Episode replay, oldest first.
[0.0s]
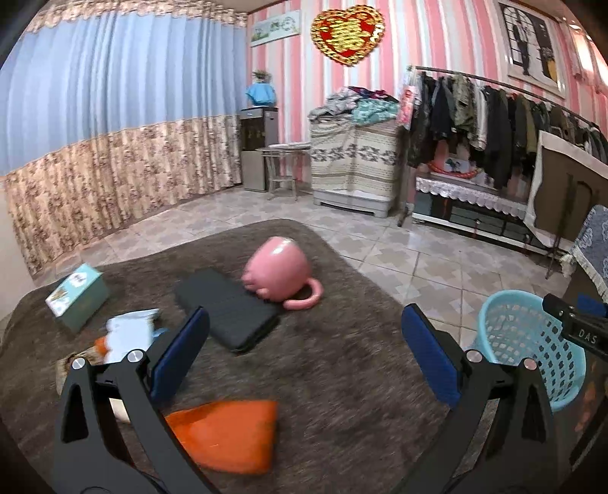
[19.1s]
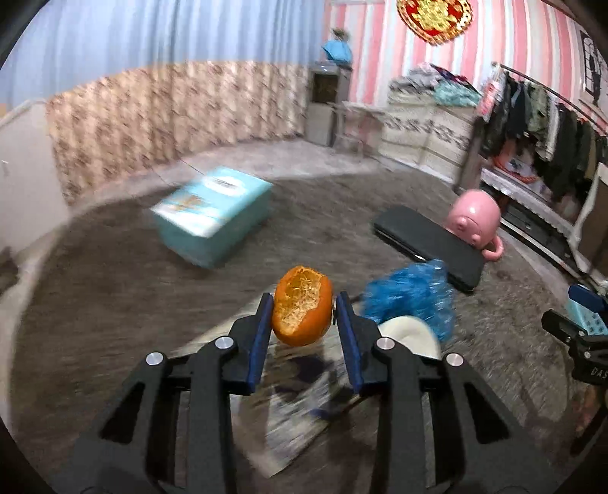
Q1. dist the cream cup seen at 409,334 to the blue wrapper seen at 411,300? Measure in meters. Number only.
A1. 0.027

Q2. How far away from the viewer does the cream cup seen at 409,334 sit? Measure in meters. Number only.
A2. 0.132

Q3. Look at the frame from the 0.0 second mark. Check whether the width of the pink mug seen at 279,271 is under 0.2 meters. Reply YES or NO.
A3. YES.

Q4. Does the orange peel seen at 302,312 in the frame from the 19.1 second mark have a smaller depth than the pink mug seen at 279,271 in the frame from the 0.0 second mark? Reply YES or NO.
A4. YES.

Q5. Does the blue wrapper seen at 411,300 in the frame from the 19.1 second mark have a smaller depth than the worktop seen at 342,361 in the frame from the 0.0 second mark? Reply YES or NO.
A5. YES.

